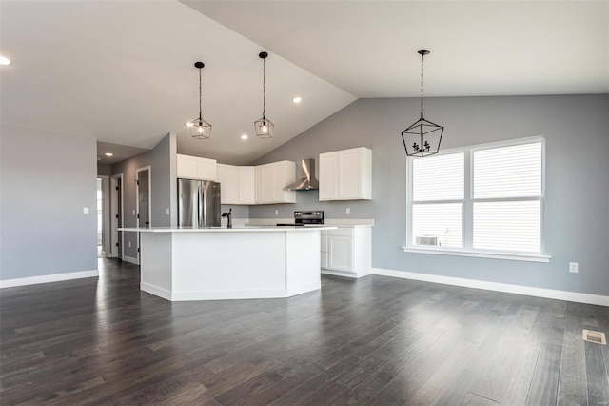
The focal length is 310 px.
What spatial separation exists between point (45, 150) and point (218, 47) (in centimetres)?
356

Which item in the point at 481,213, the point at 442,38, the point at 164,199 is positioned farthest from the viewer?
the point at 164,199

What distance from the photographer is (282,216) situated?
7.25 metres

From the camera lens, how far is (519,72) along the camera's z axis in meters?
3.44

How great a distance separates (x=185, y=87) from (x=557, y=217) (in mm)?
5351

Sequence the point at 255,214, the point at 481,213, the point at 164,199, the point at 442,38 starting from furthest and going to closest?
the point at 255,214 > the point at 164,199 > the point at 481,213 > the point at 442,38

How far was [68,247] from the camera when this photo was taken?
533 cm

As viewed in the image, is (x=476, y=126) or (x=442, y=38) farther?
(x=476, y=126)

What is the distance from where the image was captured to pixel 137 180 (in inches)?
277

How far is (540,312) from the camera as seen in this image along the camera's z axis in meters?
3.46

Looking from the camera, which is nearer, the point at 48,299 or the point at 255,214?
the point at 48,299

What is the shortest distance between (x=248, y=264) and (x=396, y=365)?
2.24 metres

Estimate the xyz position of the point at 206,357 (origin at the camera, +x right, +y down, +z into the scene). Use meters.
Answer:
(-0.74, 1.17, 2.38)

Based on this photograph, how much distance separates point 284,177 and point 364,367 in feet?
16.3

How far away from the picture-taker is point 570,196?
3.88m

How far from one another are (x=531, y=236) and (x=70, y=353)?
5209 mm

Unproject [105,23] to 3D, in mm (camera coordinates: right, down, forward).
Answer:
(-2048, -1843, 3217)

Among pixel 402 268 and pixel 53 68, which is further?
pixel 402 268

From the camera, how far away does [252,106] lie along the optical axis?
551 centimetres

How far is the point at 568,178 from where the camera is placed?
3.90 meters

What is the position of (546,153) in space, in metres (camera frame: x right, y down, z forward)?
(3.13, -0.63, 4.04)

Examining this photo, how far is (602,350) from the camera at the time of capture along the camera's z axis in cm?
253

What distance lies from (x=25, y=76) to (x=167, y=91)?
1.61m
